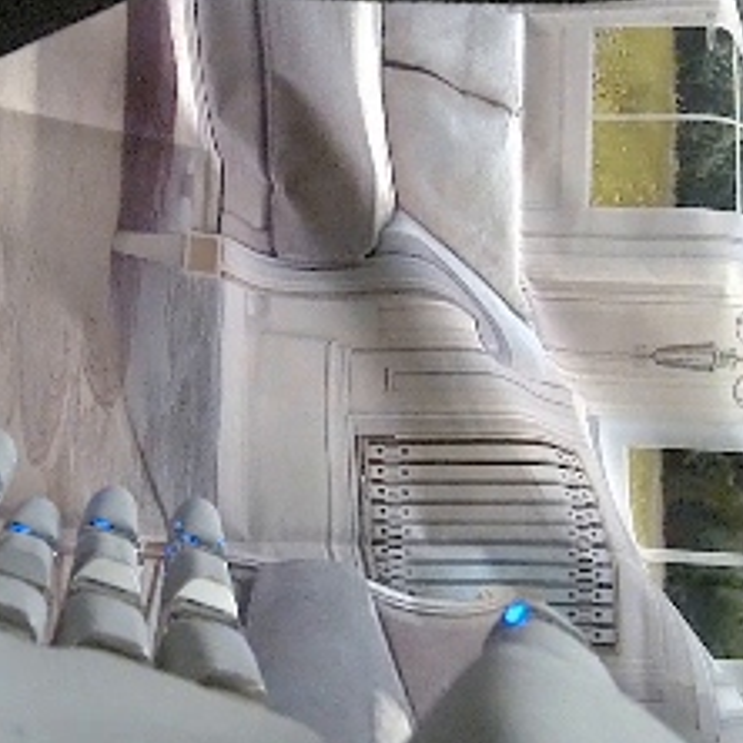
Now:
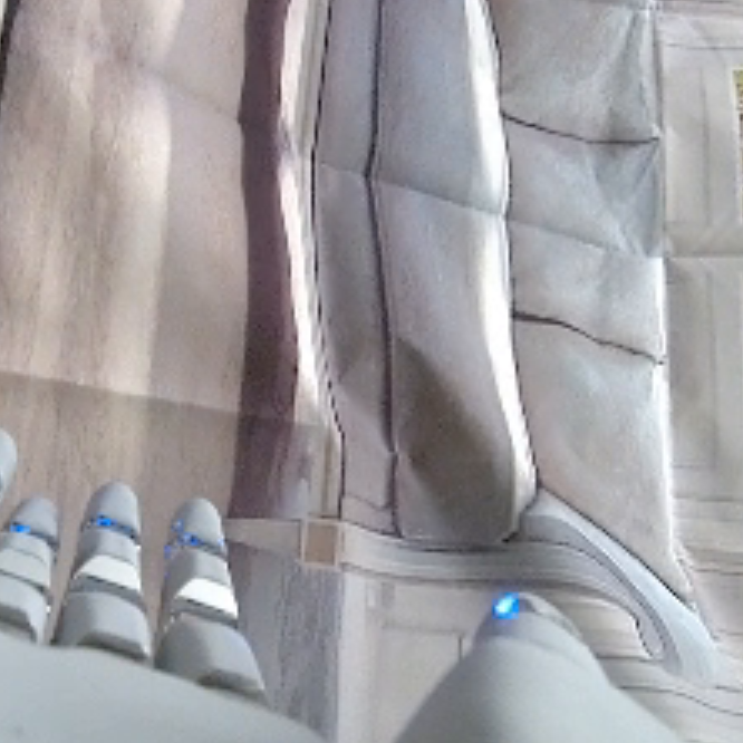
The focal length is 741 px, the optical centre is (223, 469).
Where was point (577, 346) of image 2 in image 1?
[441, 94]
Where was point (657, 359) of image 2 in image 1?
[514, 111]
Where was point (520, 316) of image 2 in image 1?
[390, 62]
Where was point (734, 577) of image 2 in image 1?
[567, 302]
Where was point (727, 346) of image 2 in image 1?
[574, 96]
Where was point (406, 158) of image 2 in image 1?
out of view
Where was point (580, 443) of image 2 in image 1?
[440, 181]
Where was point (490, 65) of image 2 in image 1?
out of view
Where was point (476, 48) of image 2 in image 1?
out of view
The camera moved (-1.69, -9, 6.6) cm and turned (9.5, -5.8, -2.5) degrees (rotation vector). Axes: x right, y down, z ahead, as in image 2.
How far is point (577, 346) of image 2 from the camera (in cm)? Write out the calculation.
In image 1: (441, 94)
Lens distortion: small, but non-square pixels can throw off triangulation
Depth ≈ 58.4 cm
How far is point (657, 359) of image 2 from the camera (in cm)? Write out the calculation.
In image 1: (514, 111)
Lens distortion: small, but non-square pixels can throw off triangulation
Depth ≈ 61.2 cm
